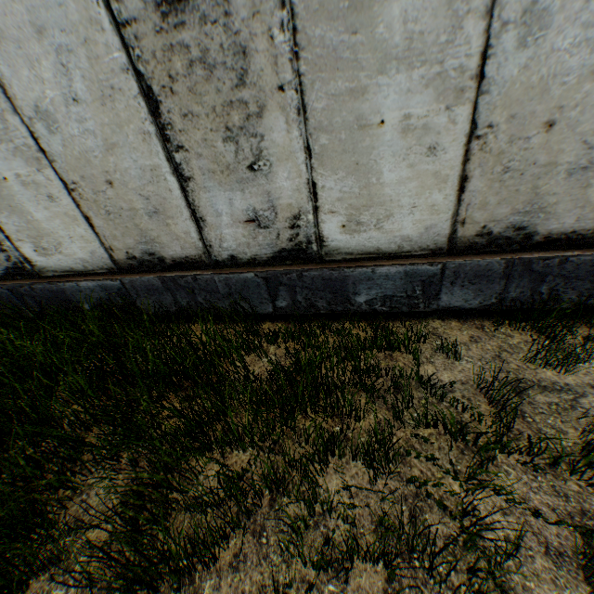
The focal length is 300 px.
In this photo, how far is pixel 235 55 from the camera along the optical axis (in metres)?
2.11

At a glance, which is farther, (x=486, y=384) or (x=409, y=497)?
(x=486, y=384)

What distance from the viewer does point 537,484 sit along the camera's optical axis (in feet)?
6.77

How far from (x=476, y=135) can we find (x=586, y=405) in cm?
232

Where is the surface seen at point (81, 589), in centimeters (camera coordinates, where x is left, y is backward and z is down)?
(146, -201, 199)

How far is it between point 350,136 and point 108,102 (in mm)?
1995

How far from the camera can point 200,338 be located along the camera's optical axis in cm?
345

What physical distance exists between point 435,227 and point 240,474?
266 cm

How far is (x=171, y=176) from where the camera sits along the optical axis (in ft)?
9.05

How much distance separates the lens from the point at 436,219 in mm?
2652

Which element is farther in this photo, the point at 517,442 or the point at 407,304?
the point at 407,304

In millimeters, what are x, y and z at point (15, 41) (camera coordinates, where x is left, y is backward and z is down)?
(2134, -2250, -1937)

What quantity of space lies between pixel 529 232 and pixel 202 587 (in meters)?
3.67

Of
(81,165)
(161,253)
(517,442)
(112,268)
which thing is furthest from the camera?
(112,268)

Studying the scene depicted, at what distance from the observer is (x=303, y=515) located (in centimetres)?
199

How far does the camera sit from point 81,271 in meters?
3.72

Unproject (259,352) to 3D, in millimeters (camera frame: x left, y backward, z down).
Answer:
(434, -3428, 637)

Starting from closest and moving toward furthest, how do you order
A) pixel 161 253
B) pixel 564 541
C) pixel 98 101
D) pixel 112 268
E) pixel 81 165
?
pixel 564 541 → pixel 98 101 → pixel 81 165 → pixel 161 253 → pixel 112 268

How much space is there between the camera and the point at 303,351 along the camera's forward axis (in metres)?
3.32

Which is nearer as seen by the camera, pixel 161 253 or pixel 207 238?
pixel 207 238

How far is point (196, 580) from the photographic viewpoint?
1956mm

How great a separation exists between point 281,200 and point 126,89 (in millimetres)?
1471

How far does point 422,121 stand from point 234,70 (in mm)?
1433
